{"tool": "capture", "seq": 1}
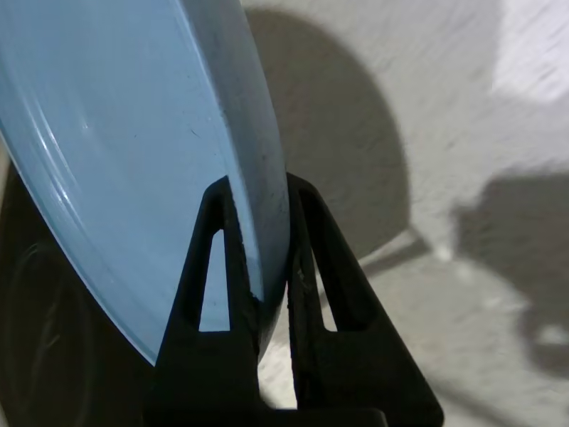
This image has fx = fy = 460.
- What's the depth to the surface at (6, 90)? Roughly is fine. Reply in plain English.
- Estimated at 9 inches.
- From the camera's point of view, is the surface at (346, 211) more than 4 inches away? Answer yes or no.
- Yes.
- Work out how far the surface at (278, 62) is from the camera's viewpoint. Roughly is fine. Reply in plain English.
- It's about 10 inches away.
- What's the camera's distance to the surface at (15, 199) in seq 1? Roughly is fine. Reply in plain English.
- Its depth is about 19 inches.
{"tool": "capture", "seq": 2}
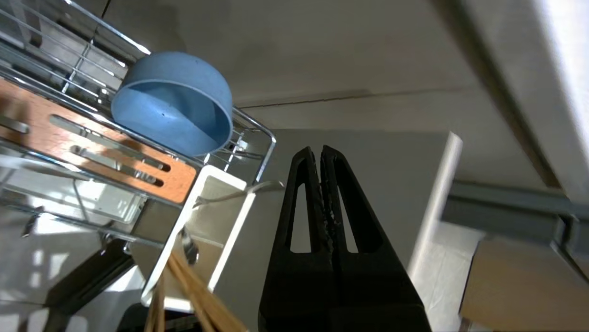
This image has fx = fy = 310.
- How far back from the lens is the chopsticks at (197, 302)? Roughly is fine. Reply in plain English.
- It's 14 inches away.
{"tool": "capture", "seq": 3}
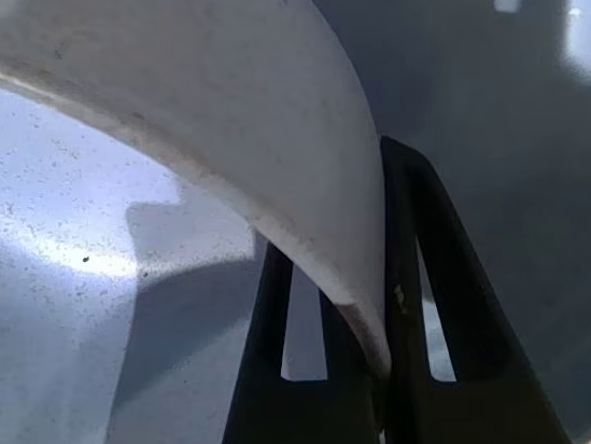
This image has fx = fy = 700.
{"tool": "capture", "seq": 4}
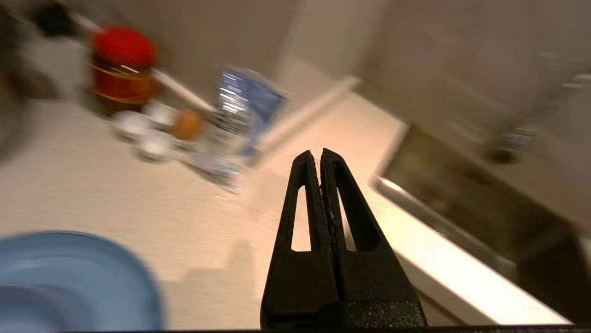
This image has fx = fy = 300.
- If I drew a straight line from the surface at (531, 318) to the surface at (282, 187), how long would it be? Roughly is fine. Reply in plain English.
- approx 16 inches
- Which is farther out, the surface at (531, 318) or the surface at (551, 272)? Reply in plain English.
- the surface at (551, 272)
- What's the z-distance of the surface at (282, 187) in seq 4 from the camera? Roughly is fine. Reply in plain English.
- 19 inches from the camera.
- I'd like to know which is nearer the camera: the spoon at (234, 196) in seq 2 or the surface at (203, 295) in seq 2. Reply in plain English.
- The surface at (203, 295) in seq 2 is in front.
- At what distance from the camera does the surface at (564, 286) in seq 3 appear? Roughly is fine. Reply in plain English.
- Looks like 6 inches.
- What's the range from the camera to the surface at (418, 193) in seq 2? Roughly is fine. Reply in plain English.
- About 11 inches from the camera.
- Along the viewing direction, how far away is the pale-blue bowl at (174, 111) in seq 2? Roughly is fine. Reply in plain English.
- The camera is 14 inches from the pale-blue bowl at (174, 111) in seq 2.
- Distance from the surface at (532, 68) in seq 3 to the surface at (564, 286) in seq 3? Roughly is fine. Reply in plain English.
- It comes to 2 inches.
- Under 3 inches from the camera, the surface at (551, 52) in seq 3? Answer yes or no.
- No.
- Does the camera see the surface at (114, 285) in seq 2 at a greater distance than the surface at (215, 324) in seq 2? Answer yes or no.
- Yes.
